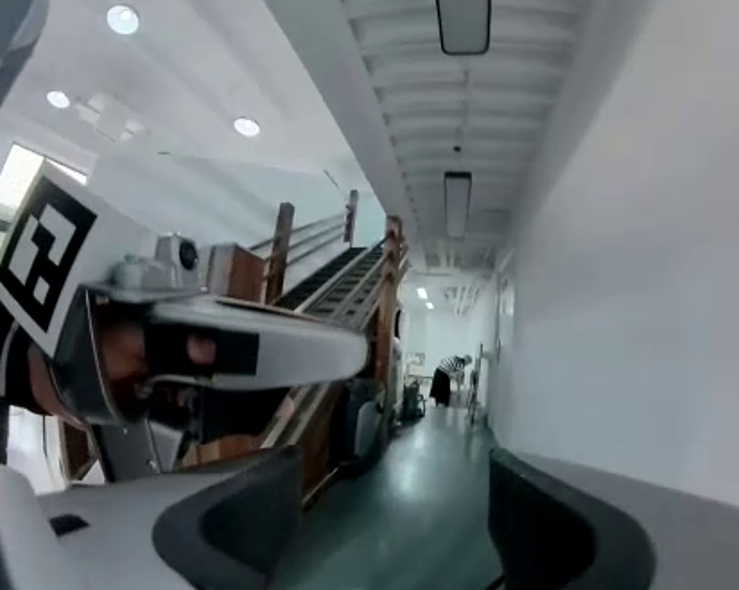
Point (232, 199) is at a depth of 2.65m.
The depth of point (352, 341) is 0.14m.
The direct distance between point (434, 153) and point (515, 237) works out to 1.21m.
